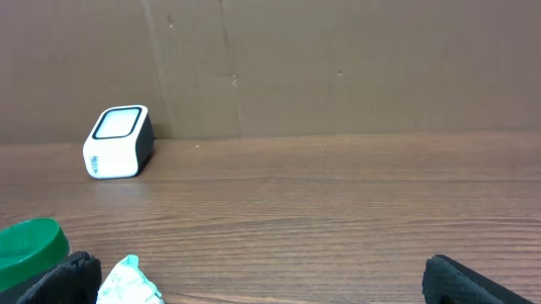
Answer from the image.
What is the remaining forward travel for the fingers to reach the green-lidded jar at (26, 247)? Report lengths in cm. About 14.2 centimeters, forward only.
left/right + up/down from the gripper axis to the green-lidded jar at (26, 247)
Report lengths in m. Shift 0.204 meters left and 0.118 meters down.
